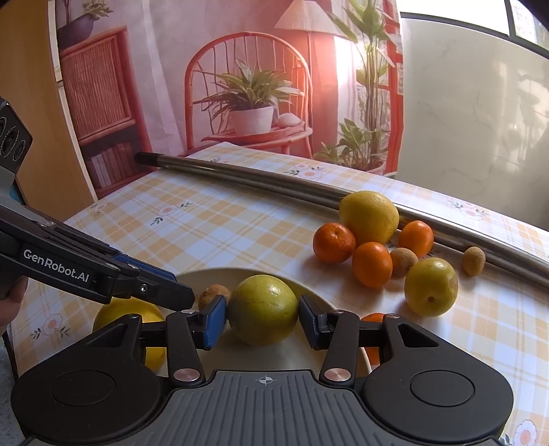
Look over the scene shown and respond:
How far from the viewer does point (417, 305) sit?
0.16 metres

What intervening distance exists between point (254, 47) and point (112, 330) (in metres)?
0.78

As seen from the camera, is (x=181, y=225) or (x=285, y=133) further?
(x=285, y=133)

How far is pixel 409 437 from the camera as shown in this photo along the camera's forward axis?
1.32 inches

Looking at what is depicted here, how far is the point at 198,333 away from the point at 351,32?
1004mm

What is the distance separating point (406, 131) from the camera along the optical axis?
103.2cm

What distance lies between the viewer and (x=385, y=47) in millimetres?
708

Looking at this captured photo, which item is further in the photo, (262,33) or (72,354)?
(262,33)

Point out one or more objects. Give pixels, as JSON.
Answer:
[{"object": "bowl", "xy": [319, 298]}]

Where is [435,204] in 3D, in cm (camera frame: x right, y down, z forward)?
(24.6, -5.1, 30.3)

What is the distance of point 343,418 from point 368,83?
103.8 centimetres

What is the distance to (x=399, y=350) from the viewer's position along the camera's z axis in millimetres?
63

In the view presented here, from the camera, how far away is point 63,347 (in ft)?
0.56

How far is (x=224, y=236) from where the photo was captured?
0.29 meters

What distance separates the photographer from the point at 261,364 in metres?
0.16

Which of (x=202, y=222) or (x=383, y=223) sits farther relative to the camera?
(x=202, y=222)

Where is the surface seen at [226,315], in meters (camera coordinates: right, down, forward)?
(-0.020, 0.040, 0.132)

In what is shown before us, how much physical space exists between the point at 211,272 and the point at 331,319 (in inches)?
4.94
